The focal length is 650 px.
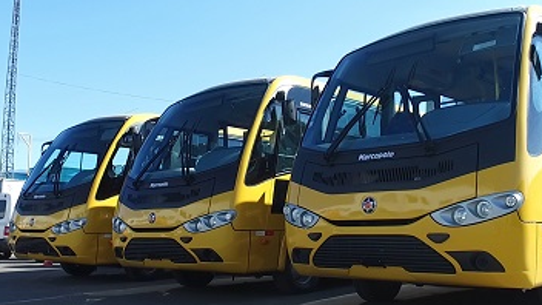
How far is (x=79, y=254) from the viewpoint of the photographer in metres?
10.1

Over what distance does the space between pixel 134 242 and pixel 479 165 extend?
483 cm

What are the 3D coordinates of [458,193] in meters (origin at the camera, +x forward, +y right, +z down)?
(5.46, 1.56, 0.34)

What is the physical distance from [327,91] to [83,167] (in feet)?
17.5

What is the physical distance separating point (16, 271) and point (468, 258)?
1118 centimetres

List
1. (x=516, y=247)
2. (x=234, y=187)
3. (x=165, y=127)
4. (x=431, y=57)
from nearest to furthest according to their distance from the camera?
(x=516, y=247)
(x=431, y=57)
(x=234, y=187)
(x=165, y=127)

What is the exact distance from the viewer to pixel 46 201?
10.6m

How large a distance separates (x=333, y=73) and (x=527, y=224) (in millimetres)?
2843

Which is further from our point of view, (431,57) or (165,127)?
(165,127)

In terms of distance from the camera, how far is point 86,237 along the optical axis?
10085 mm

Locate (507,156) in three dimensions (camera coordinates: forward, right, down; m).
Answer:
(5.40, 1.95, 0.03)

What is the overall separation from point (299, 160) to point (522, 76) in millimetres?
2292

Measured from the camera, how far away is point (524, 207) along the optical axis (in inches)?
209

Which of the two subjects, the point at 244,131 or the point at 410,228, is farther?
the point at 244,131

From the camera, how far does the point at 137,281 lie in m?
11.5

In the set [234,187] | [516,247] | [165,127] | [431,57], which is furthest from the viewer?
[165,127]

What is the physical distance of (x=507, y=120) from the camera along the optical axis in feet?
18.2

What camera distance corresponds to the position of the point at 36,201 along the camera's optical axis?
35.5 feet

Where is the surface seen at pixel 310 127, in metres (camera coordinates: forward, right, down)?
(6.93, 0.42, -0.27)

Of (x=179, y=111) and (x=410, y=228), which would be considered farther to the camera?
(x=179, y=111)

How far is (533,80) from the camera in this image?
5.85 meters

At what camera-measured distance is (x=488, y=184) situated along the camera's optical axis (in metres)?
5.39

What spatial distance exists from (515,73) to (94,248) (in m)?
6.91
